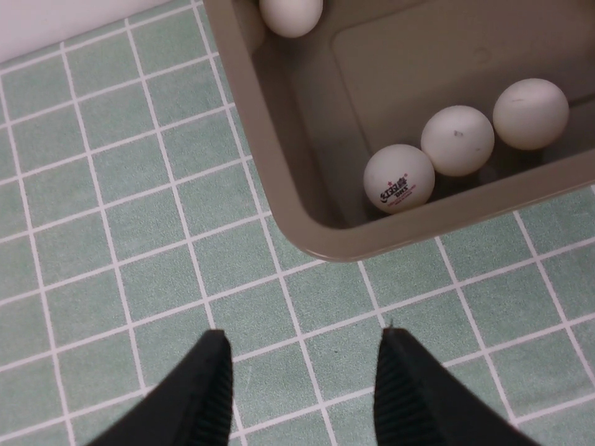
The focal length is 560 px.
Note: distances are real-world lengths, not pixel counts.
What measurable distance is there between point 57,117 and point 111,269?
11.4cm

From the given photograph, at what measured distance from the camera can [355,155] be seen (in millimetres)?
349

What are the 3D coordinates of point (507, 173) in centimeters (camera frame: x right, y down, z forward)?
(12.5, -2.9, 33.7)

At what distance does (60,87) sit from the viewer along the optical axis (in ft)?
1.25

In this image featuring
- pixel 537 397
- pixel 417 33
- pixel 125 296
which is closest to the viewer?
pixel 537 397

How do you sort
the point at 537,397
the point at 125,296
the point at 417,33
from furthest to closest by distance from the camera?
the point at 417,33 > the point at 125,296 > the point at 537,397

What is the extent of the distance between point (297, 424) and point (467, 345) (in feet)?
0.35

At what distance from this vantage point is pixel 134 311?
33.7 cm

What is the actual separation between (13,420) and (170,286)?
119 millimetres

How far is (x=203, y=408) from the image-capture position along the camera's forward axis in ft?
0.28

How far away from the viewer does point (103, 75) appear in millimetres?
382

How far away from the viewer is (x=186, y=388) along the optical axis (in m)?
0.09

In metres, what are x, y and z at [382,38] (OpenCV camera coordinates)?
(0.056, -0.122, 0.371)

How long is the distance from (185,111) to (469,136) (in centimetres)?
18.1

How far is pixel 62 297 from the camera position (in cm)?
34.3

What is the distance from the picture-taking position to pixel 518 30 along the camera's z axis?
364 millimetres

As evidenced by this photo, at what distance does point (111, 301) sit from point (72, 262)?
0.121 ft

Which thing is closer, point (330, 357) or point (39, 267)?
point (330, 357)

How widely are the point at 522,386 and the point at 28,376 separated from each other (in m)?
0.28

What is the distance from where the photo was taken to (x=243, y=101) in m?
0.27

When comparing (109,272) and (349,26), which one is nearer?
(109,272)

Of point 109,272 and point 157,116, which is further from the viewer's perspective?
point 157,116

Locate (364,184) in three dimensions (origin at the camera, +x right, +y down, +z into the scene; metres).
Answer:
(0.039, -0.023, 0.327)
